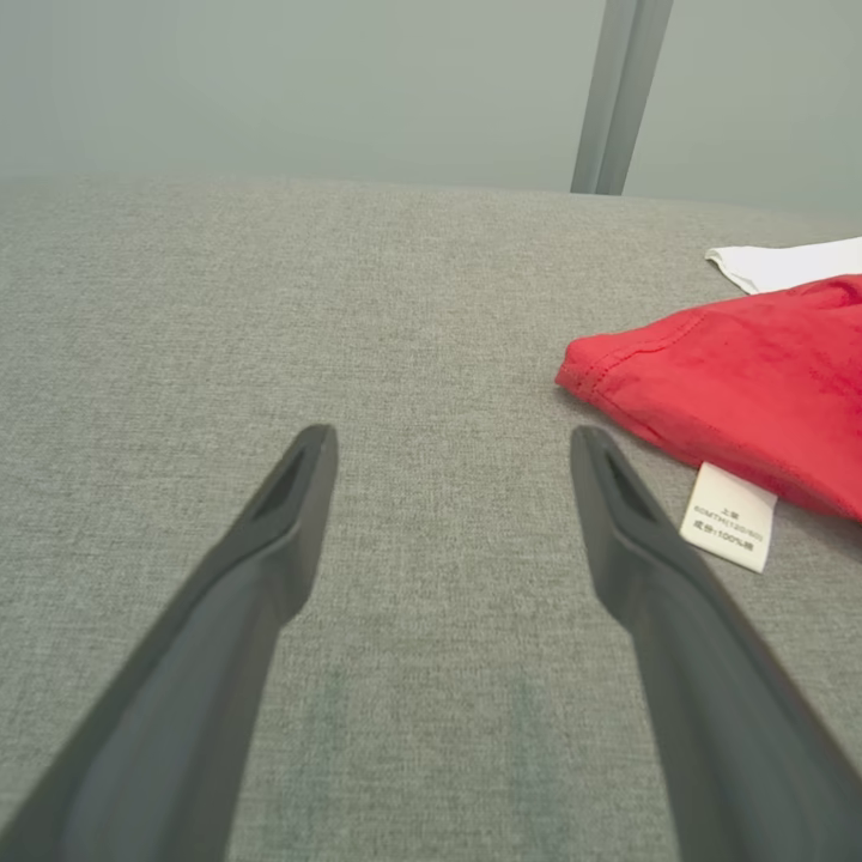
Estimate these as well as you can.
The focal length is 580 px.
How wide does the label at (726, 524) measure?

~2.6 cm

